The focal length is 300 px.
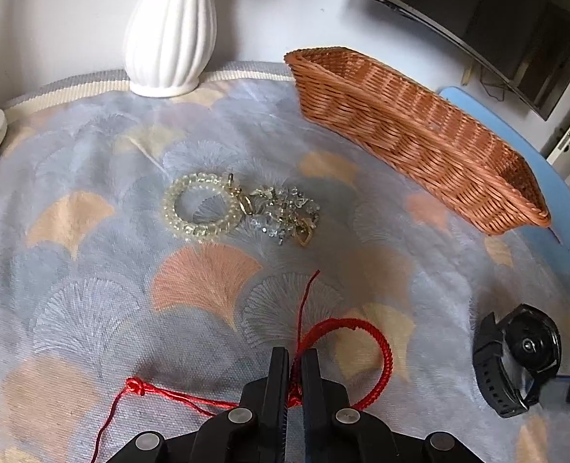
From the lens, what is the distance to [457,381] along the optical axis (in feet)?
0.447

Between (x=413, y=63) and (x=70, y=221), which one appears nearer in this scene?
(x=70, y=221)

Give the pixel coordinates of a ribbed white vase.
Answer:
[171, 31]

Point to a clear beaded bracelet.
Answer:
[199,209]

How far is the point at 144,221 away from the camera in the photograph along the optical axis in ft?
0.519

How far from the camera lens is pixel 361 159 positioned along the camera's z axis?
26.8cm

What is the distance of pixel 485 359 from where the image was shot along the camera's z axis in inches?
5.44

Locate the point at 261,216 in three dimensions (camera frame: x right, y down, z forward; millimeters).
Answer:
(-14, -9, 182)

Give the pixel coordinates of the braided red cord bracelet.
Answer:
[371, 358]

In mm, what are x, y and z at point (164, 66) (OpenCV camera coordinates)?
(-110, -155, 231)

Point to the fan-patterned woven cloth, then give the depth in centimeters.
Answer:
[59, 285], 11.8 centimeters

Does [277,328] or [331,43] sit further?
[331,43]

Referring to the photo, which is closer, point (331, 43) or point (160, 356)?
point (160, 356)

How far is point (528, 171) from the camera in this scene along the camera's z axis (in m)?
0.272

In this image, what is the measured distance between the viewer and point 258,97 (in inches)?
11.80

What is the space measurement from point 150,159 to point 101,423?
6.65 inches

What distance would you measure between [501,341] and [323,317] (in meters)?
0.110

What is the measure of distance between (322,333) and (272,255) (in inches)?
2.02

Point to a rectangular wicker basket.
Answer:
[415, 138]

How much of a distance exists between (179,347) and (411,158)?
241 mm

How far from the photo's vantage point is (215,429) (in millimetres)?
67

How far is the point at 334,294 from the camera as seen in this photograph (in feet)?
0.516
